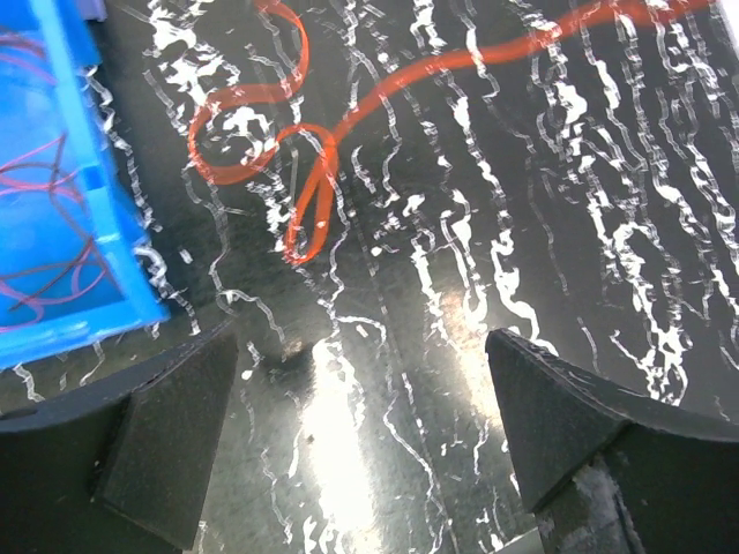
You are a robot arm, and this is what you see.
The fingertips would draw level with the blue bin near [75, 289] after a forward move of 10.4 centimetres.
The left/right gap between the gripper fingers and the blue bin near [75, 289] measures 19.5 centimetres to the left.
